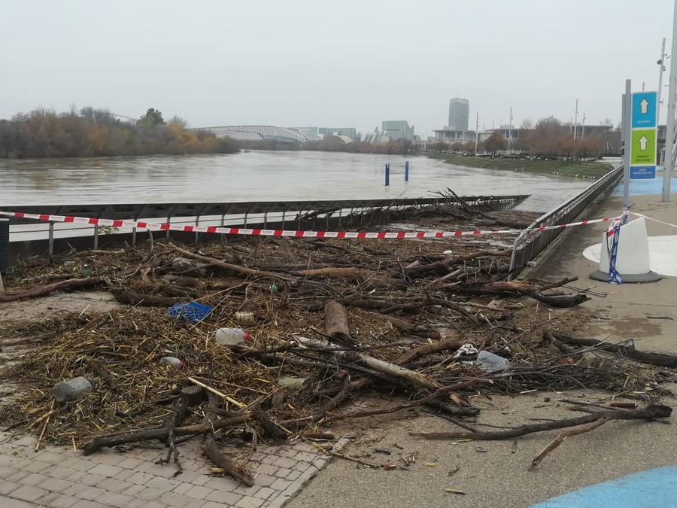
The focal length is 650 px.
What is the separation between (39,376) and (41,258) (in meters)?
5.34

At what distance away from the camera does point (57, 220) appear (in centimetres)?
1075

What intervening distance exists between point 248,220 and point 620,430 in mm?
12657

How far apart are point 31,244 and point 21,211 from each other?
3.53 ft

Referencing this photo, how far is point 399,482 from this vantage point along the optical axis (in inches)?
156

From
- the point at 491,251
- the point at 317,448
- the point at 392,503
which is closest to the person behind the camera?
the point at 392,503

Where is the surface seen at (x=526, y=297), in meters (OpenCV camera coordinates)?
(2.65, 0.62, 9.04)

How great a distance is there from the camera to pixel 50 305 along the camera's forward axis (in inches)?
319

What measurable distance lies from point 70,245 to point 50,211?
34.2 inches

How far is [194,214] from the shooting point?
44.6ft

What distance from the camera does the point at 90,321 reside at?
268 inches

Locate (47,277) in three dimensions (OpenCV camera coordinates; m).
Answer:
(-4.09, 0.33, 9.27)

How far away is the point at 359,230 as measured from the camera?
17443mm

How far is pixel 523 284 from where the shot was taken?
29.4 feet

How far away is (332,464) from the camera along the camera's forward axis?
13.8 ft

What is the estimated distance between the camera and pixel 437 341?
6.58 m

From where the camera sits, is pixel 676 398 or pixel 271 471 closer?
pixel 271 471

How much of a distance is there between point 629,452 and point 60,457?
3790 mm

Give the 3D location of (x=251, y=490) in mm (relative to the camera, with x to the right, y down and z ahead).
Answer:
(-514, 1402, 3859)

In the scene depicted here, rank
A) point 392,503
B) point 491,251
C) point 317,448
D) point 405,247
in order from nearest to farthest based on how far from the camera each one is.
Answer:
1. point 392,503
2. point 317,448
3. point 491,251
4. point 405,247

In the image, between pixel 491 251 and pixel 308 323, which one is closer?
pixel 308 323

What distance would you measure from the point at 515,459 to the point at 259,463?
66.7 inches

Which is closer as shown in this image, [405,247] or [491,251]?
[491,251]
